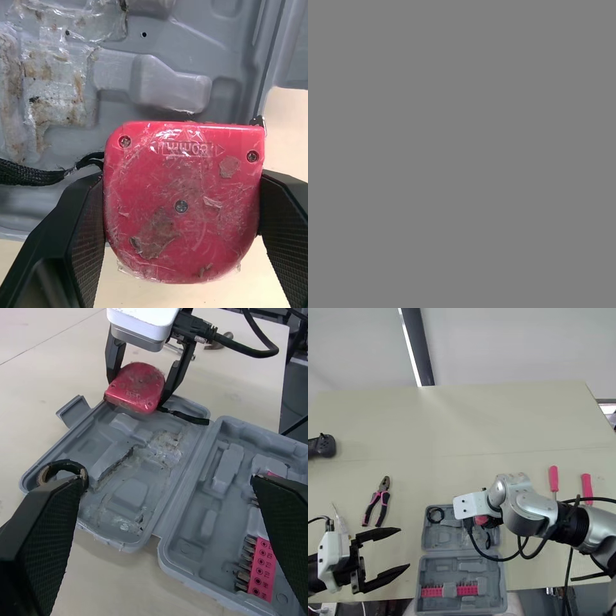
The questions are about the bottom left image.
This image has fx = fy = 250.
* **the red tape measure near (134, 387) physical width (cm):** 5.5
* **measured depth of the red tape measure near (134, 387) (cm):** 27.8
